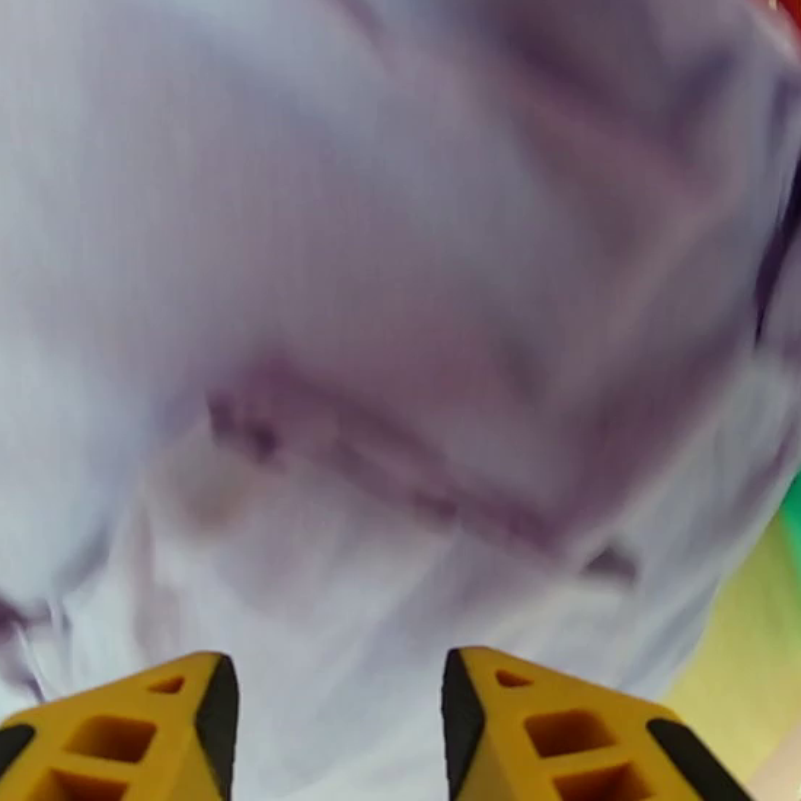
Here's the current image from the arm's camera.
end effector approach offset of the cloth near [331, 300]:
59 millimeters
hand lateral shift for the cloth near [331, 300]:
left: 2 millimeters
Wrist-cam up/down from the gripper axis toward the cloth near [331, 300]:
up
